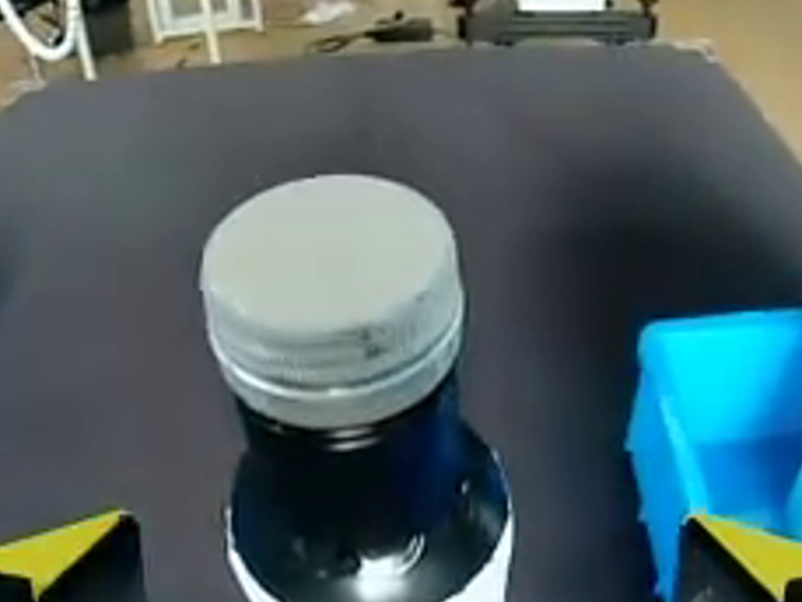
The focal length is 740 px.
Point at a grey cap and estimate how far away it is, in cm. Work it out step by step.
Pixel: (330, 274)
Endpoints: (207, 322), (459, 283)
Apparent size = √((459 - 207)² + (322 - 283)²) = 255 px
True size ≈ 3.8 cm
Distance = focal length · true size / apparent size = 740 · 3.8 / 255 = 11.0 cm
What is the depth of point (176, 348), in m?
0.368
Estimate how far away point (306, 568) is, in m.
0.132
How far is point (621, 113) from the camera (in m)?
0.554
